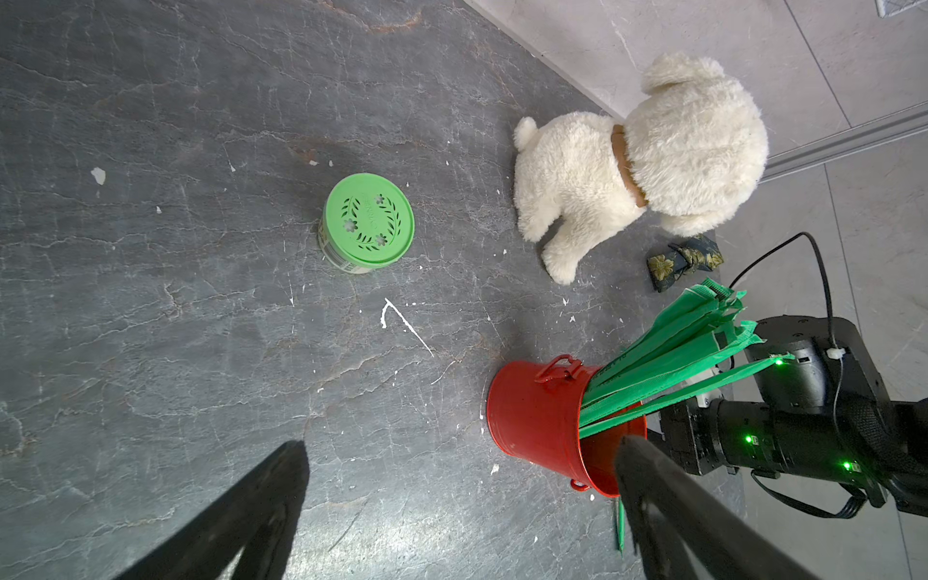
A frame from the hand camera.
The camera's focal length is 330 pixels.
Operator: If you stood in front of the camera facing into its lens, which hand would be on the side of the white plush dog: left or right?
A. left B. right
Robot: A
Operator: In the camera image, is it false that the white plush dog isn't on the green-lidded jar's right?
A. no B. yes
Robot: B
